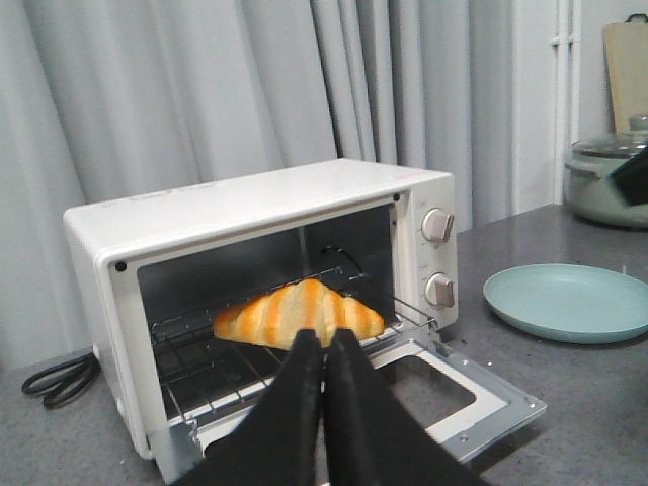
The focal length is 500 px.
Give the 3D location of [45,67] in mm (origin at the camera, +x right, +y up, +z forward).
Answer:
(-328, 183, 592)

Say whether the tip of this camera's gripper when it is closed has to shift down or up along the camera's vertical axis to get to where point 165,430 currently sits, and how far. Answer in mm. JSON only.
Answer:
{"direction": "down", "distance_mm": 135}

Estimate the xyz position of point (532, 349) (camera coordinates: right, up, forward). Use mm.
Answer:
(228, -139, 552)

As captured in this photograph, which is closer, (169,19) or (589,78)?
(169,19)

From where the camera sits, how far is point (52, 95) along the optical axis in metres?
0.599

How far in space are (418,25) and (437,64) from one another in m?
0.083

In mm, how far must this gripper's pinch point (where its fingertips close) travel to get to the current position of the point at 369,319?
341

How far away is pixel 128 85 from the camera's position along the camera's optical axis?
63.0cm

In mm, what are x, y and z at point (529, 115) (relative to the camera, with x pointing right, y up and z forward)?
(415, 217, 1021)

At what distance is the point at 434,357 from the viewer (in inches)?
19.29

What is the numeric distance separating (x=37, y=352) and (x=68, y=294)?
81 mm

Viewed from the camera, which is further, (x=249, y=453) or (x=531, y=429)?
(x=531, y=429)

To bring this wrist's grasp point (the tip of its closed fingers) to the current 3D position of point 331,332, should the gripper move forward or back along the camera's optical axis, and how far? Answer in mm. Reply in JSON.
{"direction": "forward", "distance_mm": 315}

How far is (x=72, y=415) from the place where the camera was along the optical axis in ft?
1.674

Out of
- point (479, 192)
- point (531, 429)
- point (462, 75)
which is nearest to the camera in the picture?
point (531, 429)

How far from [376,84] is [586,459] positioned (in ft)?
1.926

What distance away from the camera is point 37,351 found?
626mm

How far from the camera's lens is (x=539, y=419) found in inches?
17.55

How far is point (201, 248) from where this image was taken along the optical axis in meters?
0.389

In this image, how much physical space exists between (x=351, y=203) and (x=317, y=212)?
3.6cm

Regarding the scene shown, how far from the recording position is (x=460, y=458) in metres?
0.368

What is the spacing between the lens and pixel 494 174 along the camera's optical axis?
1.001m

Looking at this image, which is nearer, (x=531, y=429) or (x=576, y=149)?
(x=531, y=429)

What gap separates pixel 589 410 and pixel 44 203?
615mm

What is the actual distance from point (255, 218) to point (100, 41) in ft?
1.186

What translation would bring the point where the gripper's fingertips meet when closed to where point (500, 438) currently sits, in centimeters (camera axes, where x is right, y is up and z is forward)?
(13.6, -13.3, 27.0)

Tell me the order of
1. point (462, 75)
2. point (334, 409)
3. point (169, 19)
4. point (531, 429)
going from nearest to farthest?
point (334, 409), point (531, 429), point (169, 19), point (462, 75)
